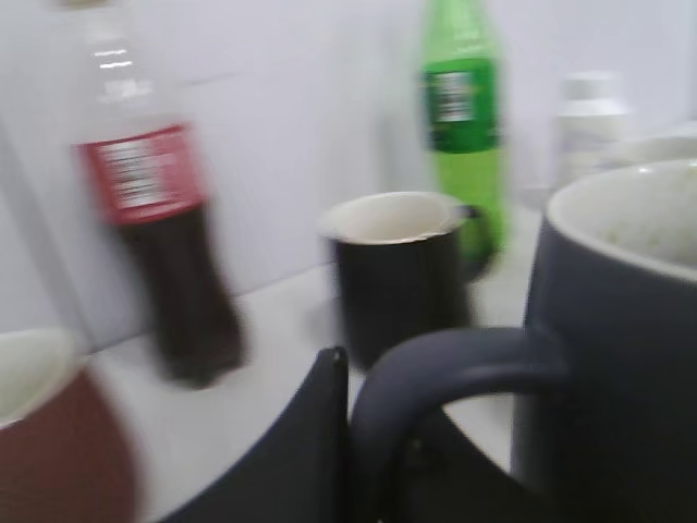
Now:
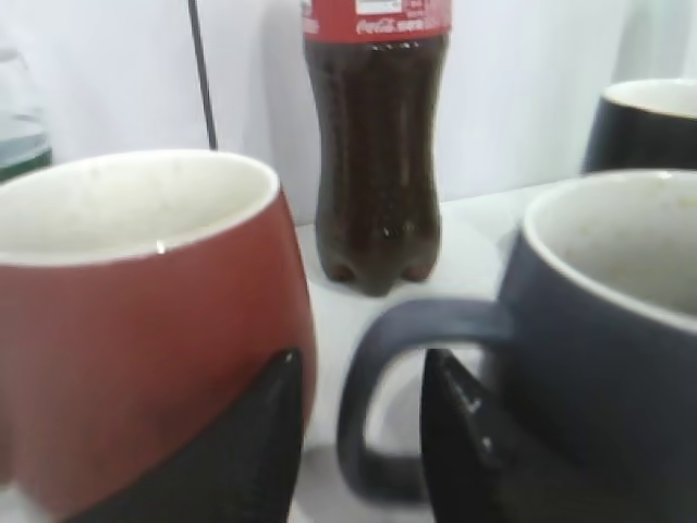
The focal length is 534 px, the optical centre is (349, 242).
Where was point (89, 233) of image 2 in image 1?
out of view
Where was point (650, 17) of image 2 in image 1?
[409, 127]
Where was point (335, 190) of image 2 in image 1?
[158, 317]
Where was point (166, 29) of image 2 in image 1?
[22, 209]
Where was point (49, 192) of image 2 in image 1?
out of view
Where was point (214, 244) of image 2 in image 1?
[28, 416]
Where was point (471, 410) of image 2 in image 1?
on the gripper
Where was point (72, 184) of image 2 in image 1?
out of view
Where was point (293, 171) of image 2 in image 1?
hidden
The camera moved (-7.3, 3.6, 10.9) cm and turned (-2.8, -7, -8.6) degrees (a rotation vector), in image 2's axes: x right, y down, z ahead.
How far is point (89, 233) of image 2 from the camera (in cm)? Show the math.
In image 1: out of view, so can't triangulate
Depth by eye ≈ 15.6 cm
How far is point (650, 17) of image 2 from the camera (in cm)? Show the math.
In image 1: (409, 127)
Lens distortion: small
Without the rotation = (409, 127) rotated by (2.8, 7, 8.6) degrees = (497, 112)
Parallax in x = 497 - 650 = -153 px
Pixels from centre = 497 - 349 = 148 px
Depth = (focal length · move right - pixels from centre · move ahead) / parallax = (534 · (-7.3) - 148 · 10.9) / (-153) = (-3898.2 - 1613.2) / (-153) = -5511.4 / (-153) = 36.0 cm
